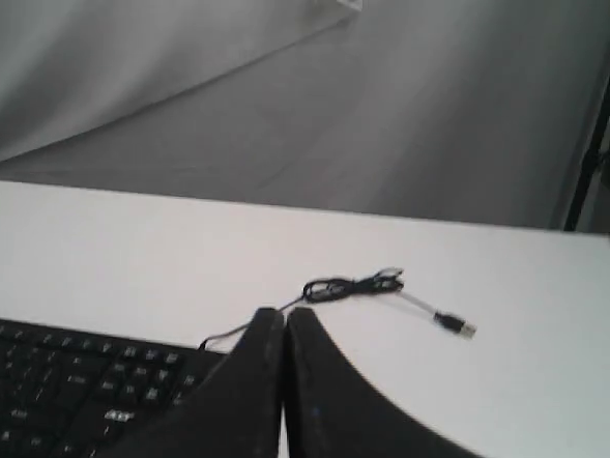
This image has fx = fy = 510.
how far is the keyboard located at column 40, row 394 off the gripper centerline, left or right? 18.9 centimeters to the left
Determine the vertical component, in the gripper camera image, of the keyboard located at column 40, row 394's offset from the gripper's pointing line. 19.7 centimeters down
